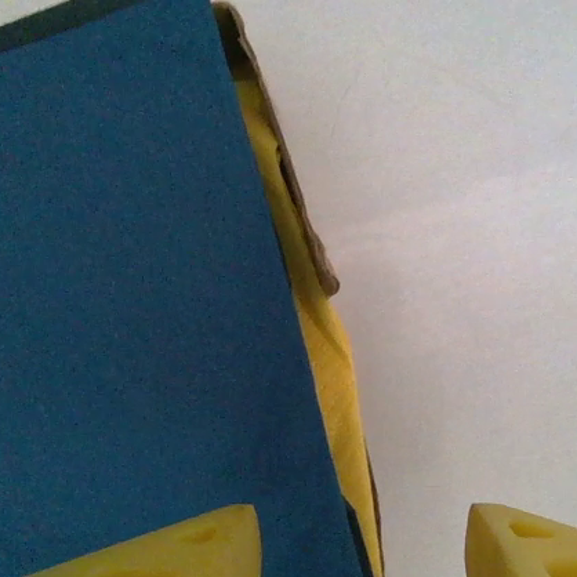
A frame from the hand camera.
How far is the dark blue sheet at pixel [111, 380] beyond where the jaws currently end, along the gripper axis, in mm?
About 39 mm.

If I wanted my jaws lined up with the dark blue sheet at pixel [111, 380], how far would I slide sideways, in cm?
5.8 cm to the left.

